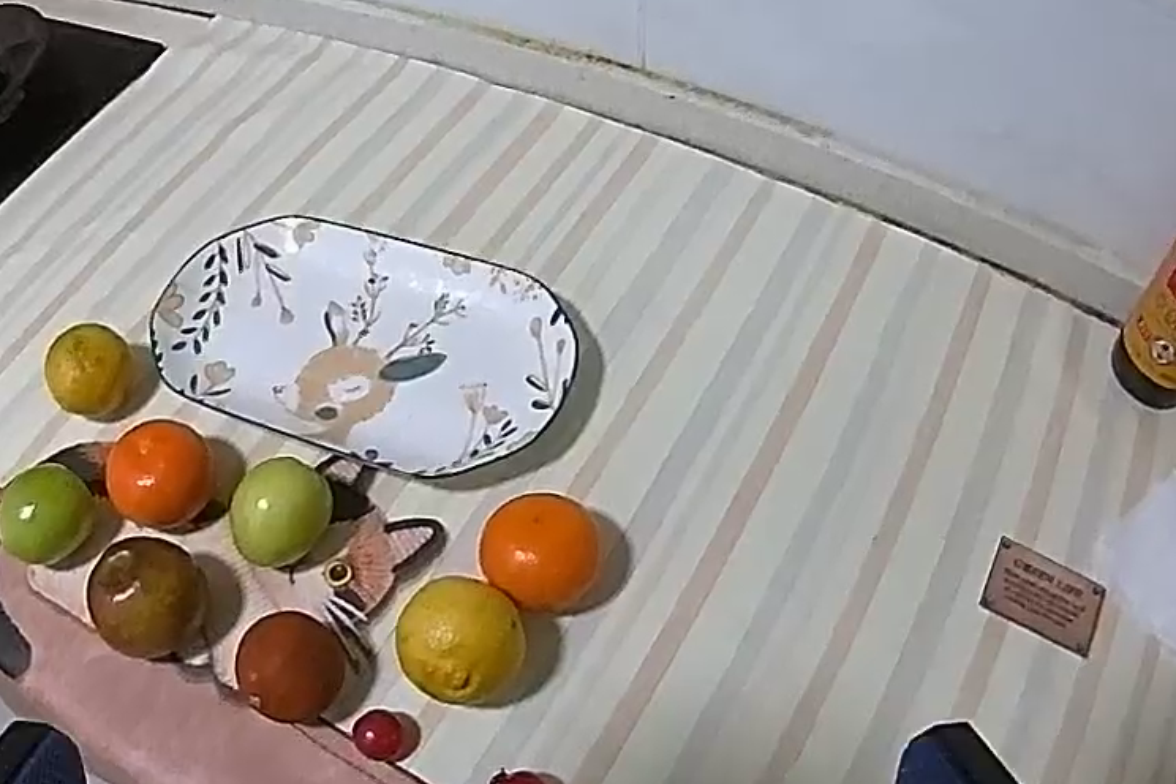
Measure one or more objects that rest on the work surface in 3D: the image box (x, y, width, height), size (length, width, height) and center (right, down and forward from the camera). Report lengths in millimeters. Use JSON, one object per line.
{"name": "brown egg", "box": [236, 612, 113, 112], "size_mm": [48, 48, 48], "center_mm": [-143, 142, 461]}
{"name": "brown egg", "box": [85, 536, 120, 123], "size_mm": [60, 53, 57], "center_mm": [-228, 114, 475]}
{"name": "yellow lemon", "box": [44, 324, 87, 95], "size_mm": [50, 44, 54], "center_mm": [-309, -8, 561]}
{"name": "white patterned plate", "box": [150, 218, 429, 259], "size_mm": [272, 148, 20], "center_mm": [-144, -33, 601]}

